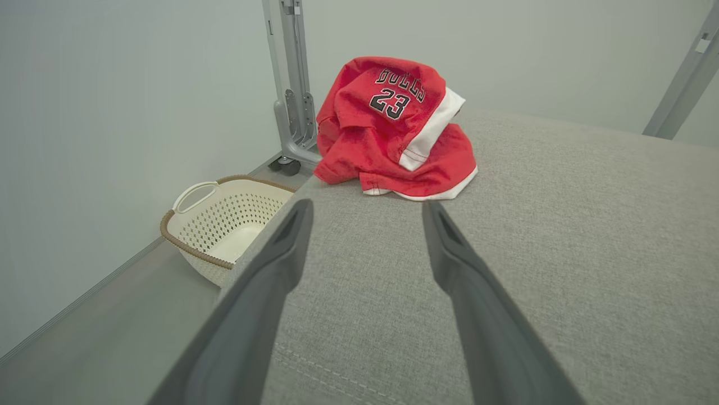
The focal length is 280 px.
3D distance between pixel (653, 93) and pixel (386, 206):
76.7 cm
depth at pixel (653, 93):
59.1 cm
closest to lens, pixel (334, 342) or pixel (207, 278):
Pixel (334, 342)
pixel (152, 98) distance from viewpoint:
52.7 cm
